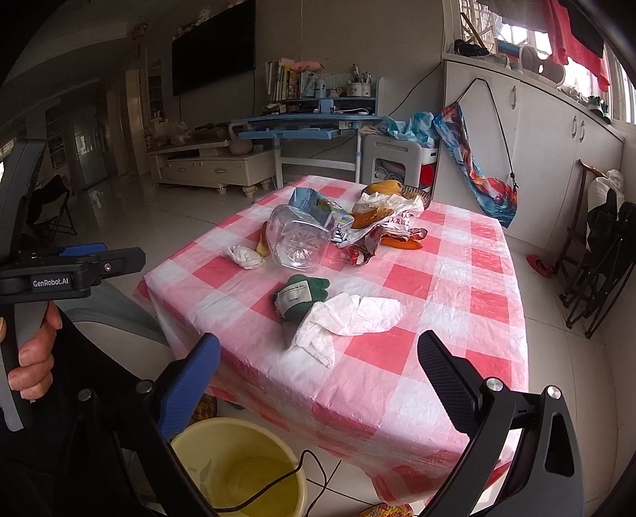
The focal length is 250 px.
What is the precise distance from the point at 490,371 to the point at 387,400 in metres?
0.111

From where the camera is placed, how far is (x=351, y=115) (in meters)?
0.940

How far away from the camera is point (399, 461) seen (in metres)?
0.178

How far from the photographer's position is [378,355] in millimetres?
211

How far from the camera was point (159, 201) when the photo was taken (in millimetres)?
1841

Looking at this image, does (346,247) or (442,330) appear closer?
(442,330)

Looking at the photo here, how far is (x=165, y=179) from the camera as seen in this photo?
2.094 meters

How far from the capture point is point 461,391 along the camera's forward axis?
0.067 metres

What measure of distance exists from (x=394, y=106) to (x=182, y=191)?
192.3 cm

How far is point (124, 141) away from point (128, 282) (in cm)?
385.2

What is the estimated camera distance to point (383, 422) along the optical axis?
0.517ft

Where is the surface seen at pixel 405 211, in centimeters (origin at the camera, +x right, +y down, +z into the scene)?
(13.8, -8.7, 36.2)

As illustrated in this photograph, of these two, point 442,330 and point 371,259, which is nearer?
point 442,330

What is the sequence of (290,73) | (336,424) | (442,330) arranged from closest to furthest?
(336,424) < (442,330) < (290,73)

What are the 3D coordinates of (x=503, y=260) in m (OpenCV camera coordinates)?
(0.309, -0.010, 0.324)

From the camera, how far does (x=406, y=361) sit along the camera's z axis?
0.665ft

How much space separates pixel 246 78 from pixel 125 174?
3480mm
